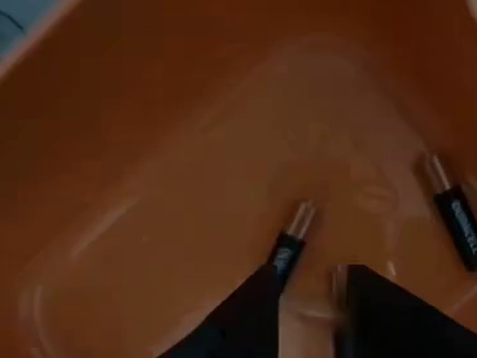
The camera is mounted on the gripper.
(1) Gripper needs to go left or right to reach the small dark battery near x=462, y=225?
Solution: right
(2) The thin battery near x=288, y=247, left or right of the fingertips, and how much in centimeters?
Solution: left: 0.4 centimeters
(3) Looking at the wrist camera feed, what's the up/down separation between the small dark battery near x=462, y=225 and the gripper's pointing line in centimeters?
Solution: up: 0.1 centimeters
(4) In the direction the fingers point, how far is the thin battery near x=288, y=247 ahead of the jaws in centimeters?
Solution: about 4.3 centimeters
